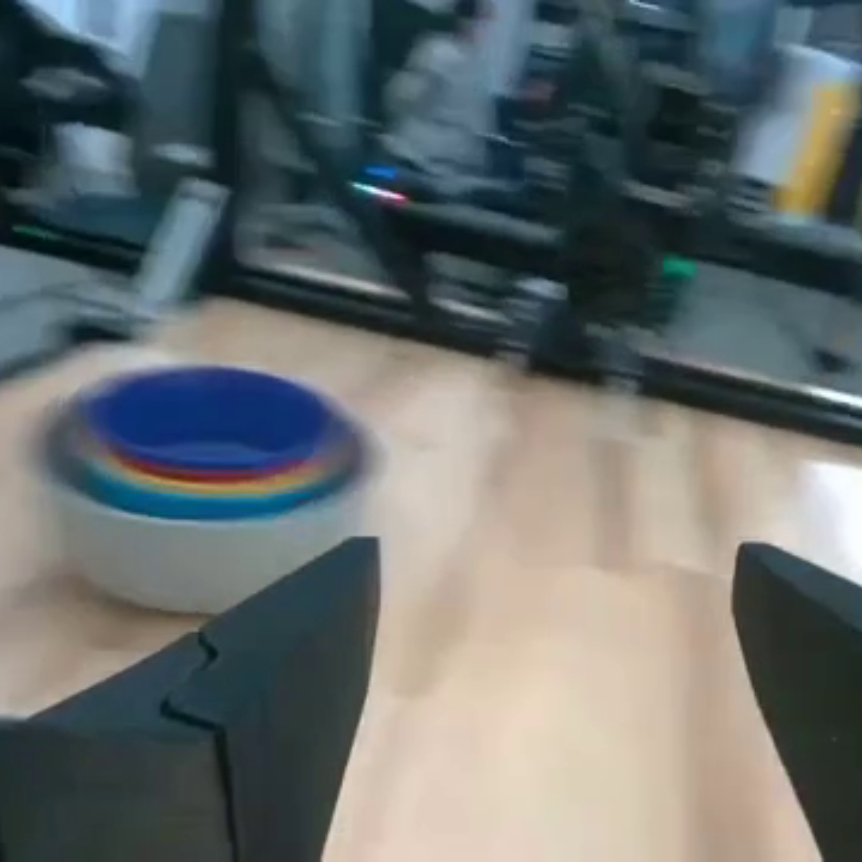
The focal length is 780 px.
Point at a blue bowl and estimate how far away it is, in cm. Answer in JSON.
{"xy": [209, 417], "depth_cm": 40.7}
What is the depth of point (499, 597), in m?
0.404
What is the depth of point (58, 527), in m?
0.329
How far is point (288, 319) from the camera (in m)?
0.755
